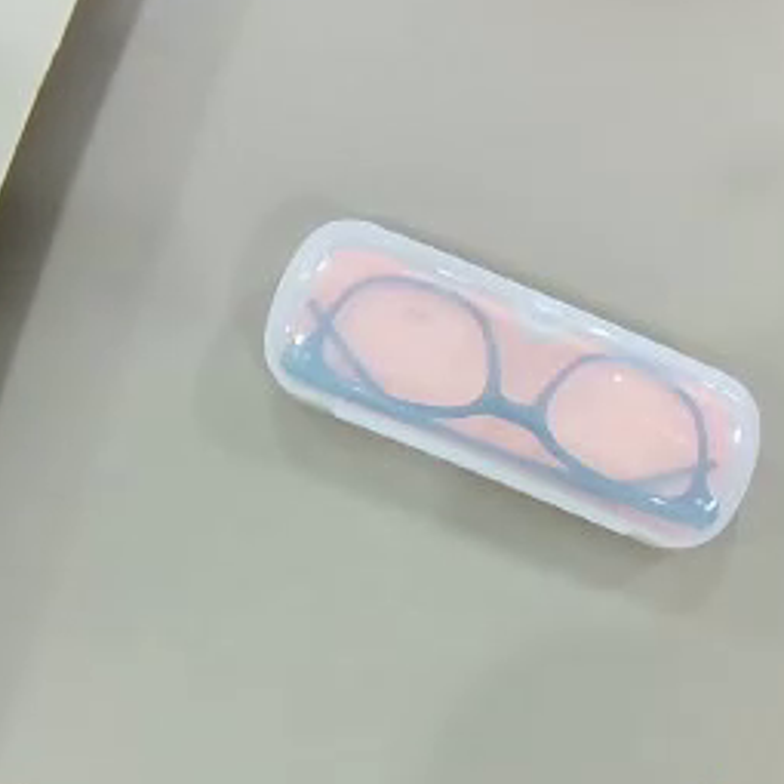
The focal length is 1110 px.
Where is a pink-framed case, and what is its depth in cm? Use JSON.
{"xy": [514, 422], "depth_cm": 35.5}
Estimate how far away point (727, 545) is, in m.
0.372
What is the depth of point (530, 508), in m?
0.369
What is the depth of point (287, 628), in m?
0.363
